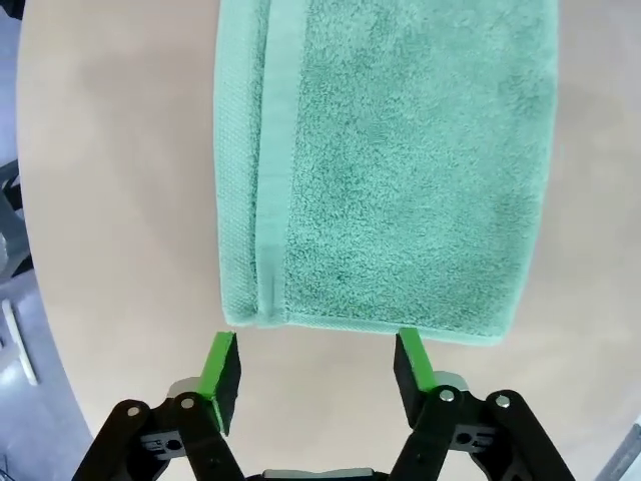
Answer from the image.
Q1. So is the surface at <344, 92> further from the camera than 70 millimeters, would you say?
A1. yes

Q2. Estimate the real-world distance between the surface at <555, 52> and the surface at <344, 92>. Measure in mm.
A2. 127 millimeters

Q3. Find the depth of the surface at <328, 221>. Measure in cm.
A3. 19 centimeters

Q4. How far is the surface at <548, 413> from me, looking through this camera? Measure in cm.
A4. 25 centimeters

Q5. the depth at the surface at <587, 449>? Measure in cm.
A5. 28 centimeters

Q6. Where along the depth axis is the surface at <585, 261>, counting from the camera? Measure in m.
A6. 0.20 meters

